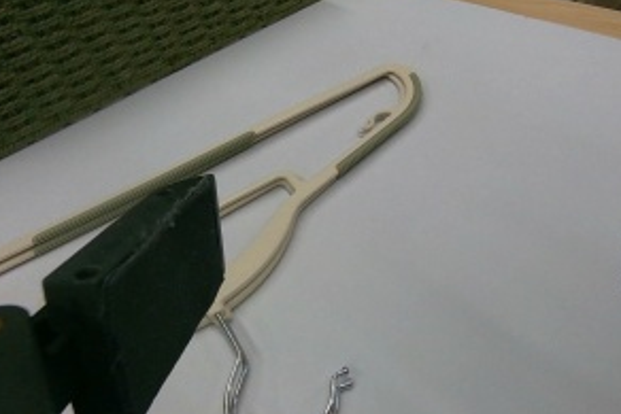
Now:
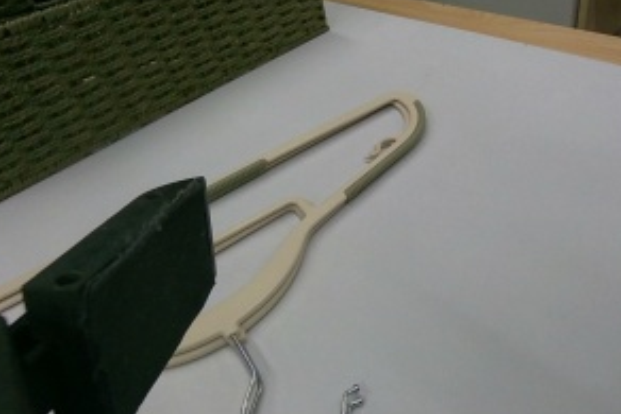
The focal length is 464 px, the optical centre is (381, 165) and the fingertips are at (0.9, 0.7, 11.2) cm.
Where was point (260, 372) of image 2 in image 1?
[245, 352]
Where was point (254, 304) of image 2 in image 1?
[240, 282]
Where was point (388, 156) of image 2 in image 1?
[381, 130]
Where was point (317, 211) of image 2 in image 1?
[307, 186]
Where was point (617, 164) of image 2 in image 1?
[619, 143]
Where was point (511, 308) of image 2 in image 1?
[505, 295]
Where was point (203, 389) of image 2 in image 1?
[186, 369]
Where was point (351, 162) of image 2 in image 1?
[344, 136]
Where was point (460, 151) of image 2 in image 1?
[456, 127]
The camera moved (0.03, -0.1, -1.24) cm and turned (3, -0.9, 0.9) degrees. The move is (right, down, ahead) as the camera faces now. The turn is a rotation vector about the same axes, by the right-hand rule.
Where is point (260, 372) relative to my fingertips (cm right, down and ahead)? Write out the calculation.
In image 1: (245, 352)
Lens distortion: small
Corrected for the turn = (245, 352) rotated by (-3, 0.9, -0.9) degrees = (253, 382)
Parallax in y = 382 - 372 = 10 px
Pixels from centre = 382 - 165 = 217 px
Depth = (focal length * move down - pixels from centre * move ahead) / parallax = (464 * (-0.1) - 217 * (-1.24)) / 10 = (-46.4 - (-269.08)) / 10 = 222.68 / 10 = 22.3 cm
Right of the camera: about -5.9 cm
Down from the camera: about 10.1 cm
Offset = (right, down, depth) - fingertips = (-5.9, 10.1, 22.3) - (0.9, 0.7, 11.2) = (-6.8, 9.4, 11.1) cm
If I closed now, would that point be between the fingertips? no
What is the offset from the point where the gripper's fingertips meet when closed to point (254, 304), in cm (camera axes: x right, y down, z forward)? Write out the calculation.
In image 1: (240, 282)
Lens distortion: small
Corrected for the turn = (240, 282) rotated by (-3, 0.9, -0.9) degrees = (248, 310)
Parallax in x = 248 - 254 = -6 px, too small to triangulate
Depth: about 25.1 cm
Right of the camera = (x - centre x) * depth / focal length = (254 - 381) * 25.1 / 464 = -6.9 cm
Down from the camera = (y - centre y) * depth / focal length = (304 - 165) * 25.1 / 464 = 7.5 cm
Offset = (right, down, depth) - fingertips = (-6.9, 7.5, 25.1) - (0.9, 0.7, 11.2) = (-7.8, 6.8, 13.9) cm
If I closed now, would that point be between the fingertips? no
